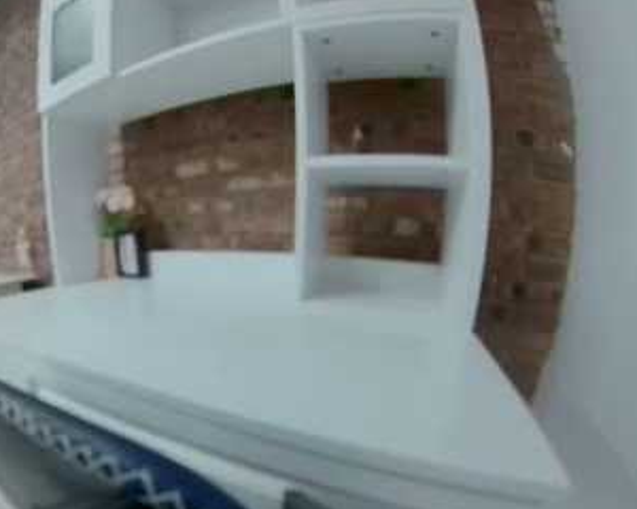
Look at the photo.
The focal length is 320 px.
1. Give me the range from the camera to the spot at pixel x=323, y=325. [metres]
0.462 m
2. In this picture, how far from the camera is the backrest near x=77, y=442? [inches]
2.7 in
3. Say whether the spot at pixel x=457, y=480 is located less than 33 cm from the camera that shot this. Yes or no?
Yes
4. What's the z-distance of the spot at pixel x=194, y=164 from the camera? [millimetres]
919 mm
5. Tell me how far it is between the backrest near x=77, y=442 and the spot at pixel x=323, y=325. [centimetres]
40.5 cm
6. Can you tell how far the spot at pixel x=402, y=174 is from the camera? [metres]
0.617 m
